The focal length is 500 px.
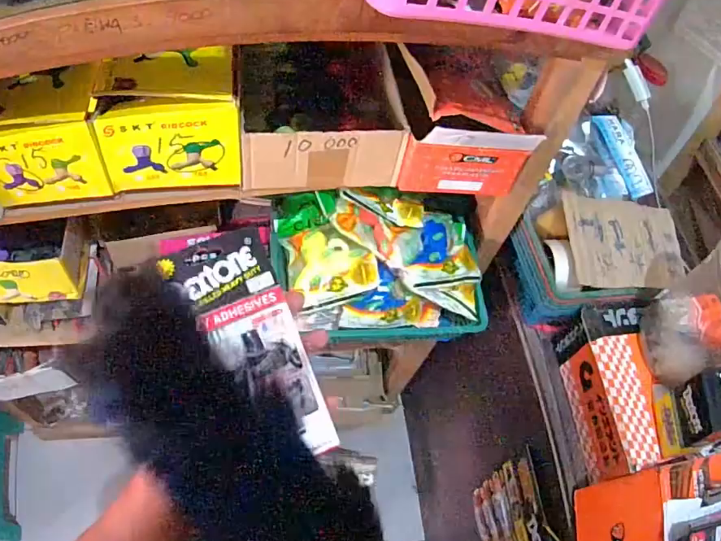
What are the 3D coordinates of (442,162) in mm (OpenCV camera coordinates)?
(97, -125, 566)

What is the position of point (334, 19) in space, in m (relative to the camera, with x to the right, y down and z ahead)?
(-0.016, -0.204, 0.371)

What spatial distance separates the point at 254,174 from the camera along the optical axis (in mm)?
555

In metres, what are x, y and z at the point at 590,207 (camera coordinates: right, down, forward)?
(0.338, -0.093, 0.672)

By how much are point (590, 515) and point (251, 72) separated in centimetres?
78.0

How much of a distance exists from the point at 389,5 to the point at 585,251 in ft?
1.53

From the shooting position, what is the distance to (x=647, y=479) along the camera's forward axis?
52.6 centimetres

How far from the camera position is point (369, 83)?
0.67 m

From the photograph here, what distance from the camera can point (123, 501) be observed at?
309 millimetres

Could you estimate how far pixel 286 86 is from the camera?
0.65m

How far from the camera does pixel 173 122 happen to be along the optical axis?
0.47 meters

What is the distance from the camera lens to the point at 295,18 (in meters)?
0.36

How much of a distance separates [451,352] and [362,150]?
658 mm

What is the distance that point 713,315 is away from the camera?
58.3 cm

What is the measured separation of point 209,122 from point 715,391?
68.8 cm

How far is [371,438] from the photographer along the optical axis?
1.31 metres
